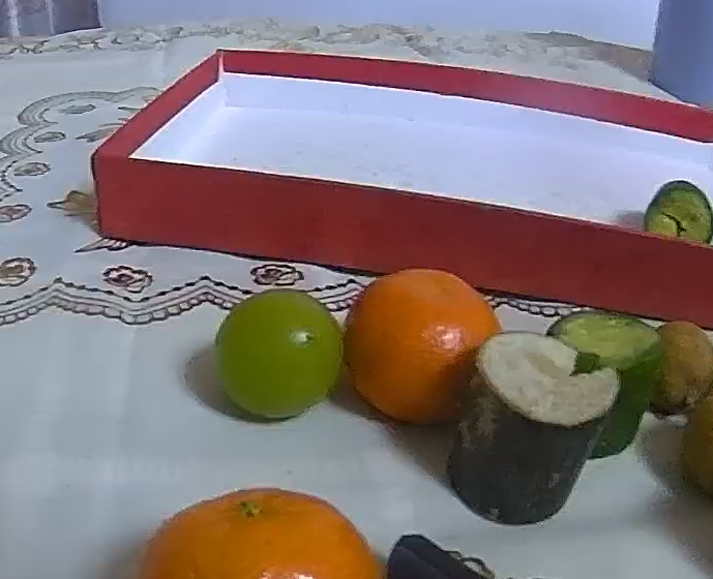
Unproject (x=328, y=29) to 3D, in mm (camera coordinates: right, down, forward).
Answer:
(-17, -228, 658)

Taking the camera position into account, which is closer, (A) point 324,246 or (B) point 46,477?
(B) point 46,477

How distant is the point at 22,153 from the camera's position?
369mm

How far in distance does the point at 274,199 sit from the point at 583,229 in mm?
106

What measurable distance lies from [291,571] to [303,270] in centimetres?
16.7

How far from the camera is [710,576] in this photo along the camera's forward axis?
0.543 feet

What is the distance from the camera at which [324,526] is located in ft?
0.416

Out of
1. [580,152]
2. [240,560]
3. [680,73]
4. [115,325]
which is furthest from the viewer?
[680,73]

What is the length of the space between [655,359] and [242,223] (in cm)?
14.9

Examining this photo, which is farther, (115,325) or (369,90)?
(369,90)

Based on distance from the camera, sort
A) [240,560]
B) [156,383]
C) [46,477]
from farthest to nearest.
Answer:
[156,383], [46,477], [240,560]

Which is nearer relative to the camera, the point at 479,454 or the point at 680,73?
the point at 479,454

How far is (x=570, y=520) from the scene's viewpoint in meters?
0.181

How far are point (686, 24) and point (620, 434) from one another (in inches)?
19.64

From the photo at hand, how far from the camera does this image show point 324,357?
195mm

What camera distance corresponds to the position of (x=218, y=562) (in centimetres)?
11.6

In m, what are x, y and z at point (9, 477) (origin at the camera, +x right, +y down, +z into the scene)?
(-0.084, 0.046, 0.172)

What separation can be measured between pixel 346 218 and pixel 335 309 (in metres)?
0.032

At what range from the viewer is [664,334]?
225mm

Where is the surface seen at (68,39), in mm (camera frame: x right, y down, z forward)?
(-234, -219, 606)

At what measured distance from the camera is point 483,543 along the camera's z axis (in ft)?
0.561

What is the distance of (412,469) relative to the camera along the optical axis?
0.191 metres

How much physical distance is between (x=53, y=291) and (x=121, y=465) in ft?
0.309
